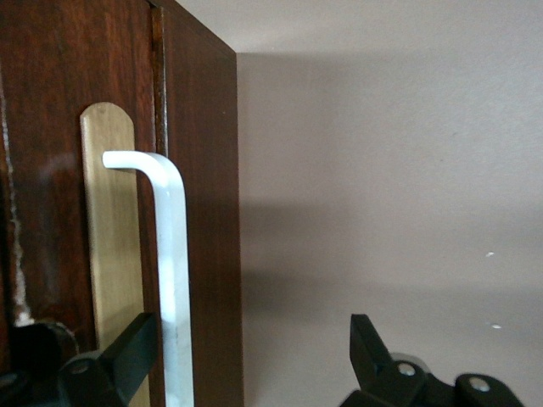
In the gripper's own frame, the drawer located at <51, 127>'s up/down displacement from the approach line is 9.5cm up.
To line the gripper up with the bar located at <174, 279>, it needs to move 3.1cm to the left.
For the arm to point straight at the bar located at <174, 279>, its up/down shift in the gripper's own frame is 3.5cm up.
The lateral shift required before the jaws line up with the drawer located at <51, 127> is 7.0cm to the left.
